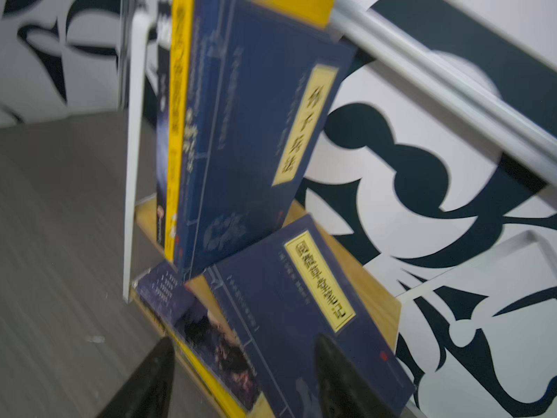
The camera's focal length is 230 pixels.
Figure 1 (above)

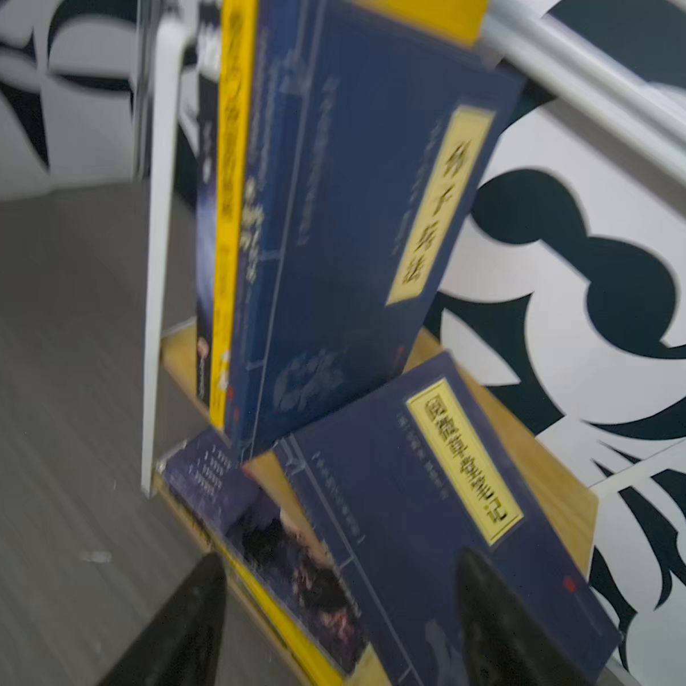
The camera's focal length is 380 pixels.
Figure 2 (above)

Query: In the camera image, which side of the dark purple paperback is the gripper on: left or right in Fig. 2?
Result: right
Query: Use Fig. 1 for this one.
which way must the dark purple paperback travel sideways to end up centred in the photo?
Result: right
